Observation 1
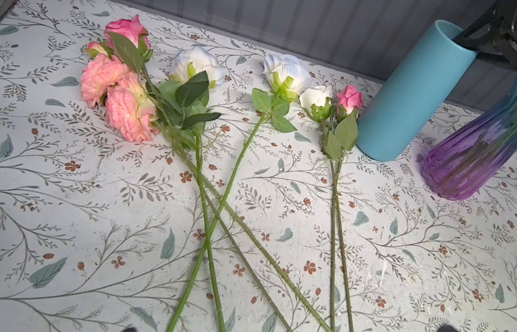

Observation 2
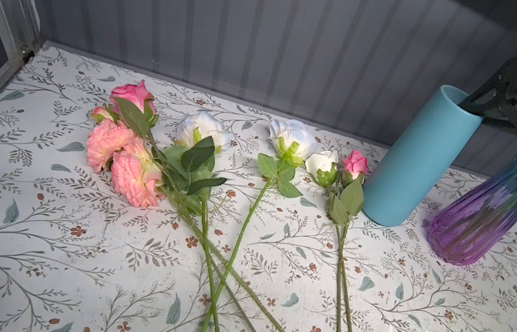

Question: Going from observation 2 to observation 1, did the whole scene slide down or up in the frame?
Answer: Up

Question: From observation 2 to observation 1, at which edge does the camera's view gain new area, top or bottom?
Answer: Bottom

